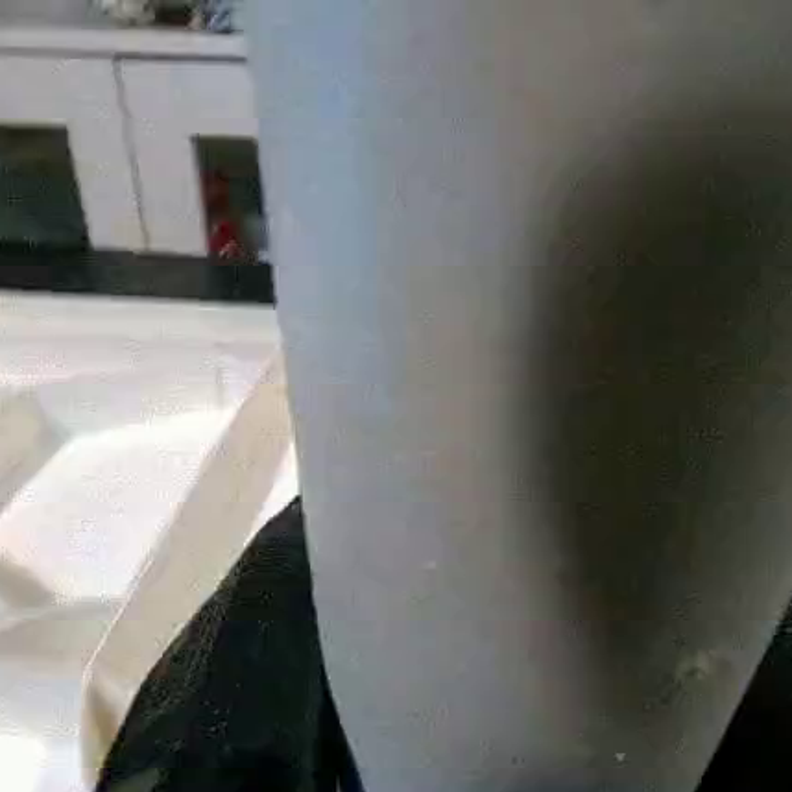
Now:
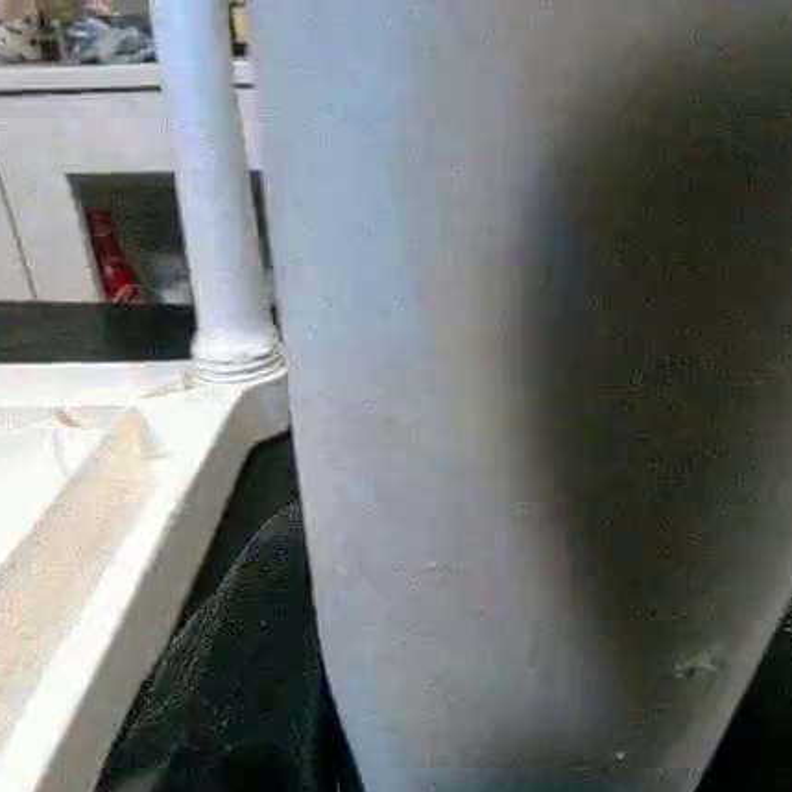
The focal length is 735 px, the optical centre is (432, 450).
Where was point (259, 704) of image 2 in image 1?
on the gripper
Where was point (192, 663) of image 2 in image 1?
on the gripper
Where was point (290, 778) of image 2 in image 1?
on the gripper
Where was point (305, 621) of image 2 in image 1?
on the gripper
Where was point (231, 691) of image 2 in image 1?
on the gripper
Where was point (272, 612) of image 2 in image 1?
on the gripper
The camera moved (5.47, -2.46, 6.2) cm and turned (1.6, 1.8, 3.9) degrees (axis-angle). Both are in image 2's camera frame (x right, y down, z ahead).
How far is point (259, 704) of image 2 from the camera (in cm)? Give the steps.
Match in image 1: it moves with the camera, so can't triangulate
Depth ≈ 6.5 cm
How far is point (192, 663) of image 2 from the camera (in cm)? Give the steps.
Match in image 1: it moves with the camera, so can't triangulate
Depth ≈ 7.0 cm
